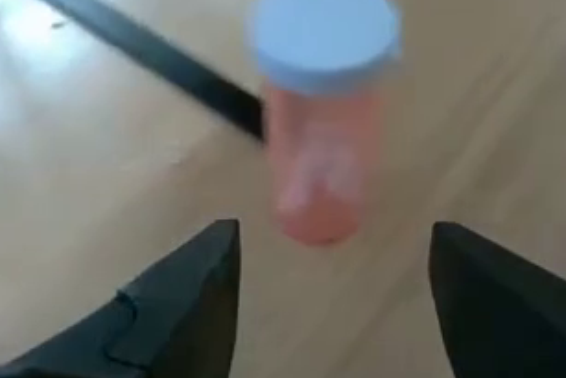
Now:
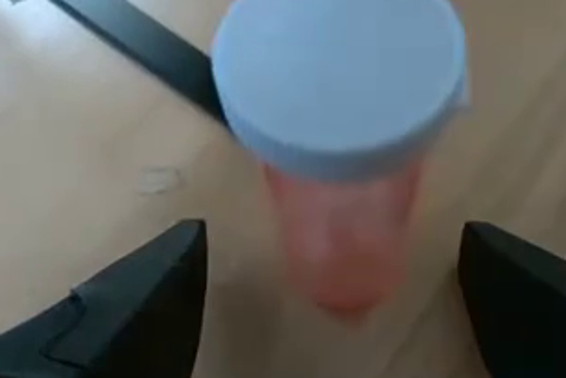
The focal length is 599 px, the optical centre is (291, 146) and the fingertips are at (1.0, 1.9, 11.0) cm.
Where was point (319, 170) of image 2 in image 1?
[310, 84]
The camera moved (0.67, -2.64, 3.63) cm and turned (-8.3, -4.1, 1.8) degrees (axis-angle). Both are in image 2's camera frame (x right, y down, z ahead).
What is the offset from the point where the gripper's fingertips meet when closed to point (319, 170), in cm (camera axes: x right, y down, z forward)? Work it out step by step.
In image 1: (310, 84)
Lens distortion: small
With the camera's turn undone = (310, 84) rotated by (8.3, 4.1, -1.8) degrees = (351, -7)
Parallax in y = -7 - 170 = -177 px
Pixels from centre = -7 - 146 = -153 px
Depth = (focal length · move down - pixels from centre · move ahead) / parallax = (599 · (-2.64) - (-153) · 3.63) / (-177) = (-1581.36 - (-555.39)) / (-177) = -1025.97 / (-177) = 5.8 cm
Right of the camera = (x - centre x) · depth / focal length = (319 - 291) · 5.8 / 599 = 0.3 cm
Down from the camera = (y - centre y) · depth / focal length = (170 - 146) · 5.8 / 599 = 0.2 cm
From the fingertips = (right, down, depth) - fingertips = (0.3, 0.2, 5.8) - (1.0, 1.9, 11.0) = (-0.7, -1.7, -5.2) cm
Between the fingers? no
